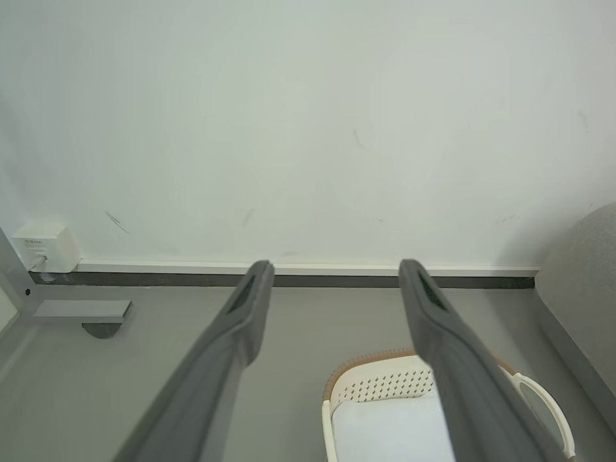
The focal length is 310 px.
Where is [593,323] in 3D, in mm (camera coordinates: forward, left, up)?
(486, -493, -159)

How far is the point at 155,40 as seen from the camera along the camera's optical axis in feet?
1.61

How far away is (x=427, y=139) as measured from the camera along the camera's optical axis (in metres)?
0.58

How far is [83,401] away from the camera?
0.53m

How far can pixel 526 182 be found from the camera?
624 millimetres

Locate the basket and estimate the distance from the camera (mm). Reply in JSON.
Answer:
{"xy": [385, 384], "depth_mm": 474}

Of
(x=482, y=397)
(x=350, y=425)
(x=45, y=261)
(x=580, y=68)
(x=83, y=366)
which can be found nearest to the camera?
(x=482, y=397)

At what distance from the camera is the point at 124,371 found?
1.899ft

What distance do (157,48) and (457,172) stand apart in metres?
0.57

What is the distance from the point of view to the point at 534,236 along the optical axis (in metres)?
0.70

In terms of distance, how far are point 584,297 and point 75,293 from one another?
3.425 feet

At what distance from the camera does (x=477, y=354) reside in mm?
66

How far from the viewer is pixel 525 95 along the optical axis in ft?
1.74

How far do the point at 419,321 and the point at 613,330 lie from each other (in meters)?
0.61

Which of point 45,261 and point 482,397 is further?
point 45,261

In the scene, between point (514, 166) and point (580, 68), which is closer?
point (580, 68)

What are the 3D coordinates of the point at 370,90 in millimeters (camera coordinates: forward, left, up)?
(529, -107, 238)

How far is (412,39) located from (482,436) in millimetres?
567
